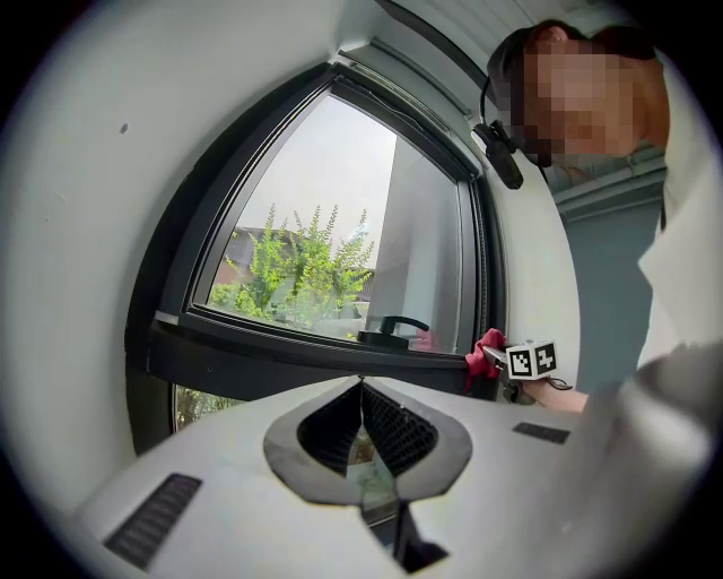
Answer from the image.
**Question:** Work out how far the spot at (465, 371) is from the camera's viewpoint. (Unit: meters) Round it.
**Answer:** approximately 0.39 meters

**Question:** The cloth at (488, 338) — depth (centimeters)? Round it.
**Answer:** approximately 39 centimeters

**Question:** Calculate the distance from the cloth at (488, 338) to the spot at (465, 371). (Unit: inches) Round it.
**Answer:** approximately 4 inches

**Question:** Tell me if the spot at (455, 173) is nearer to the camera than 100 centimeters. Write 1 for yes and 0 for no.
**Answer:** 1

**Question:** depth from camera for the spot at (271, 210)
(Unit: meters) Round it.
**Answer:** approximately 0.30 meters

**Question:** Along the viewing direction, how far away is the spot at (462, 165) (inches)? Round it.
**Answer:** approximately 22 inches

